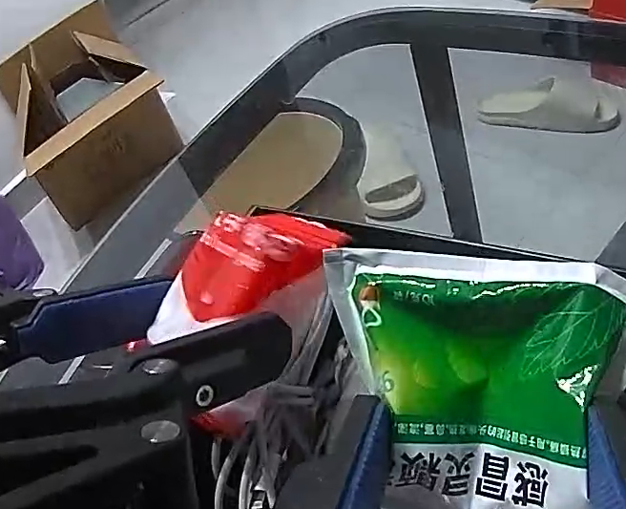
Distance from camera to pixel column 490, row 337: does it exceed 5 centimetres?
yes

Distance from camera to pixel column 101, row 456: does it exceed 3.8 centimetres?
yes

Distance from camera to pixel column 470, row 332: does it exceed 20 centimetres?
no

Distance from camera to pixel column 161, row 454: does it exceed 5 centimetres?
yes

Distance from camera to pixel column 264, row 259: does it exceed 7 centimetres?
yes

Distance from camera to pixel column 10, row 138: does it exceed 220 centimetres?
no

